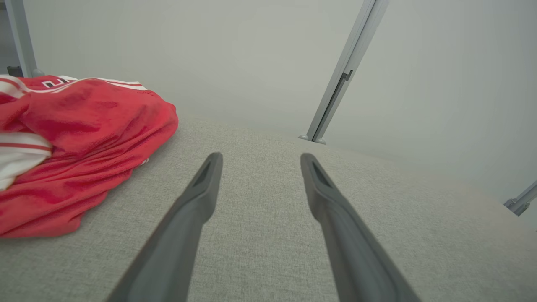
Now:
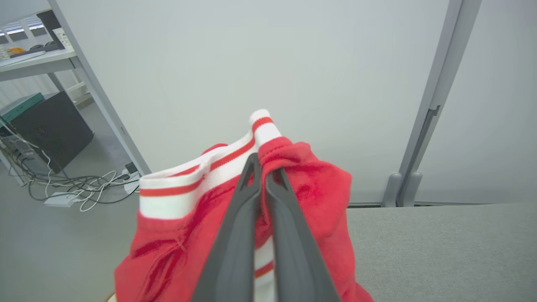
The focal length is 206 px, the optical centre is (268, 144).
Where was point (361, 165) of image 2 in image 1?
[275, 116]
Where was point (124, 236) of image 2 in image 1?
out of view
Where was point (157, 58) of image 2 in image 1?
out of view
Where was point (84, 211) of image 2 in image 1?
out of view
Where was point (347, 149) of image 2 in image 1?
[266, 93]
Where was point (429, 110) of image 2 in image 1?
[343, 74]
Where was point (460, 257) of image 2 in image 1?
[335, 164]
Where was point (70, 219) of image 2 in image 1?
out of view
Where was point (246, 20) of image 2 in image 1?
out of view
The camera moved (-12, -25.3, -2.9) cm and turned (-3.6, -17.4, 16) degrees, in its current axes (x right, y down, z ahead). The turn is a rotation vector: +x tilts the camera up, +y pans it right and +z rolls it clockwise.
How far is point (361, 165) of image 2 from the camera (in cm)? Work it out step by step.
In image 1: (275, 116)
Lens distortion: small
Without the rotation = (275, 116) rotated by (3.6, 17.4, -16) degrees = (329, 91)
Disparity in y = 91 − 165 = -74 px
Pixels from centre = 91 − 144 = -53 px
Depth = (focal length × move down − pixels from centre × move ahead) ÷ disparity = (206 × (-25.3) − (-53) × (-2.9)) ÷ (-74) = (-5211.8 − 153.7) ÷ (-74) = -5365.5 ÷ (-74) = 72.5 cm
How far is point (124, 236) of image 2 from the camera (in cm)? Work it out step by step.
In image 1: out of view, so can't triangulate
Estimated depth ≈ 96.5 cm
